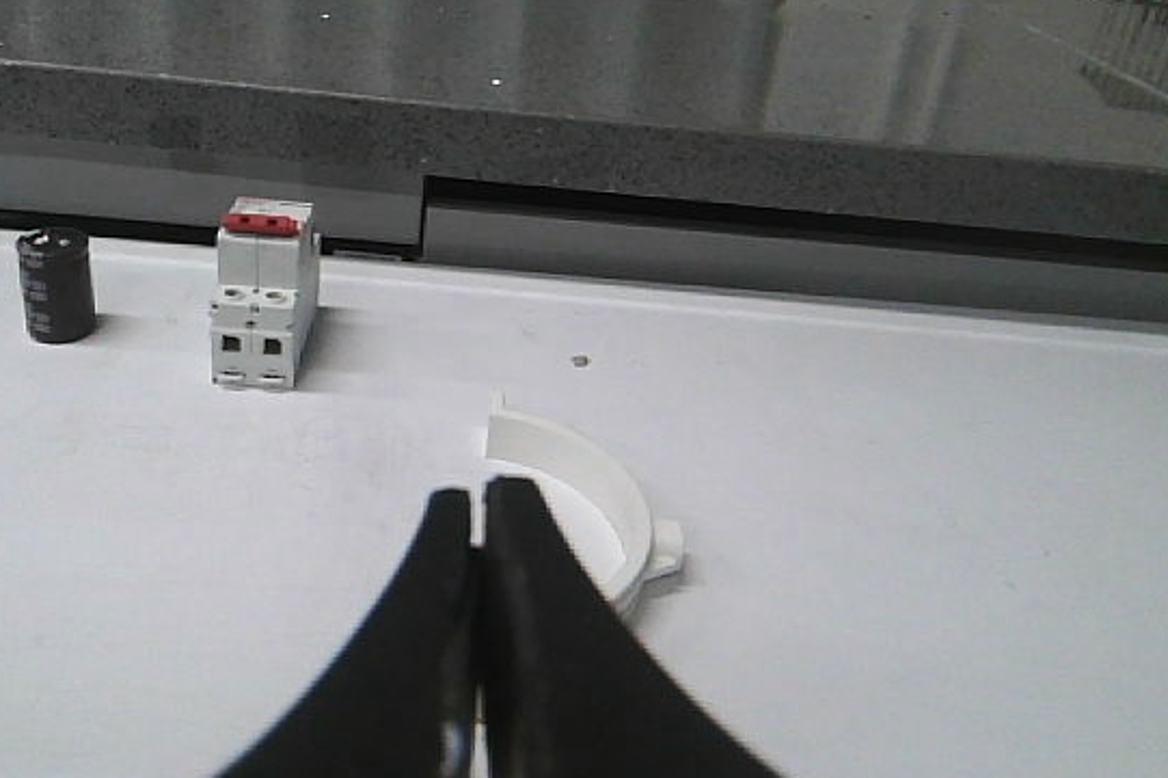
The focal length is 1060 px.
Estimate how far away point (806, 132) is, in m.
0.547
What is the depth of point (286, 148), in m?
0.552
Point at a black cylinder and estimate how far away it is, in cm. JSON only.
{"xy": [52, 256], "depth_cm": 46.5}
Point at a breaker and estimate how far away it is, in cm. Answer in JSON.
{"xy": [264, 301], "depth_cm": 45.3}
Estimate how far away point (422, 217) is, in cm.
58.8
